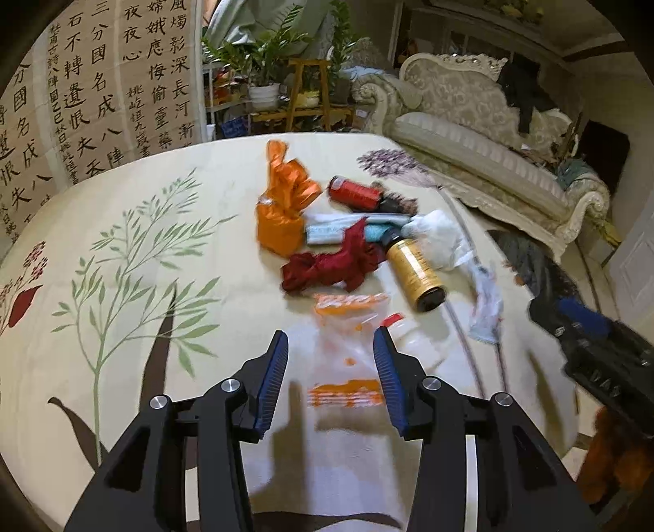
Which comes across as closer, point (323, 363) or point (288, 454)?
point (288, 454)

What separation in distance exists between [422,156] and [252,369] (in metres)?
1.638

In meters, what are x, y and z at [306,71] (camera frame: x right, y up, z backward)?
(-0.115, 0.990, -0.923)

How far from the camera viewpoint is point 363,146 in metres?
0.360

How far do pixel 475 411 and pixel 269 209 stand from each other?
165 millimetres

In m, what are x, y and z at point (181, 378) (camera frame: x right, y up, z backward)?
(-0.086, -0.060, -0.118)

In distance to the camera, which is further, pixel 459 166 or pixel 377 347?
pixel 459 166

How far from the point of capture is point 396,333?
15.2 cm

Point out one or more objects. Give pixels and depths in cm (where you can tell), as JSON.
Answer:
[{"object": "red can", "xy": [353, 192], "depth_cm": 22.7}, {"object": "white wad", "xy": [439, 235], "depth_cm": 17.2}, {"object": "gold bottle", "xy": [415, 274], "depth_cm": 16.0}, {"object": "clear orange-printed packet", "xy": [347, 356]}, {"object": "dark red wrapper", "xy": [331, 266], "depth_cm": 15.4}, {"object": "orange bag", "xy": [282, 205], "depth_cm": 17.8}]

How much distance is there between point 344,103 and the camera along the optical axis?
113.6 cm

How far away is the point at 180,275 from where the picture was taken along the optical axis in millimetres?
167

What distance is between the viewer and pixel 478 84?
4.215 feet

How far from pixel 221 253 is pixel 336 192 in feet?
0.397

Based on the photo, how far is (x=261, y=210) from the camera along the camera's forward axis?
0.167 m

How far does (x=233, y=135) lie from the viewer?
1200mm

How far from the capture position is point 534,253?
0.371 metres

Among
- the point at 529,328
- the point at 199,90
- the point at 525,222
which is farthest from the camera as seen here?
the point at 525,222

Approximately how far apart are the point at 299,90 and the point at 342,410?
1337mm
